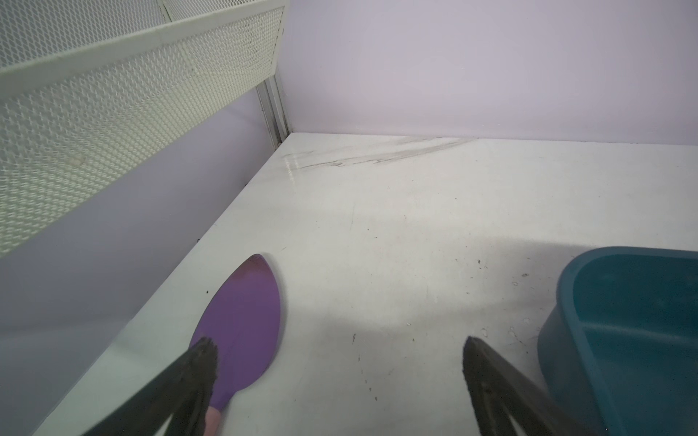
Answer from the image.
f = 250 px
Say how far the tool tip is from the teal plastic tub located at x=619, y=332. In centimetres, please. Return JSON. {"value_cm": 19.7}
